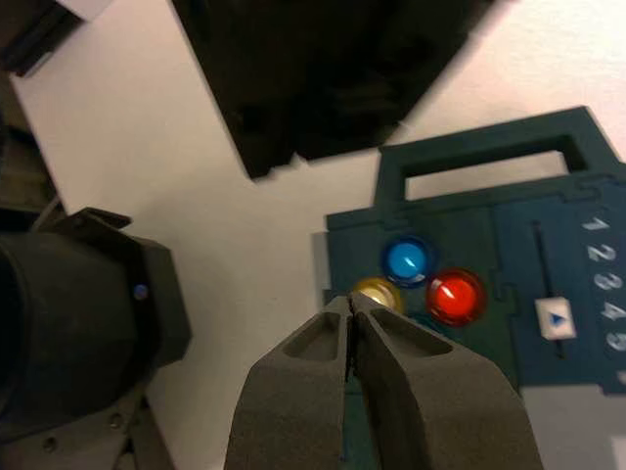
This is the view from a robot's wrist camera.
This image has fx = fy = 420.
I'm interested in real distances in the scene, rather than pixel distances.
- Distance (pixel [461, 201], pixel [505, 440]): 19 cm
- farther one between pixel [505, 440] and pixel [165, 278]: pixel [165, 278]
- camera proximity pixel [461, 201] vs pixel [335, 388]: pixel [335, 388]
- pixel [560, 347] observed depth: 21 cm
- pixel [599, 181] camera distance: 21 cm
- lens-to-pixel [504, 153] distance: 24 cm
